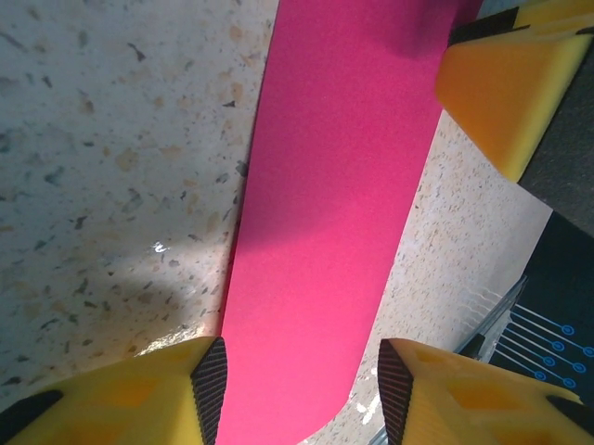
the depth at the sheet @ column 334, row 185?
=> ~4.6 inches.
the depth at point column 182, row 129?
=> ~2.9 inches.
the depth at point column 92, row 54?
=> ~2.3 inches.
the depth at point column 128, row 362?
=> ~2.9 inches.
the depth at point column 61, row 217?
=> ~2.5 inches.
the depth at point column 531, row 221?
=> ~16.8 inches.
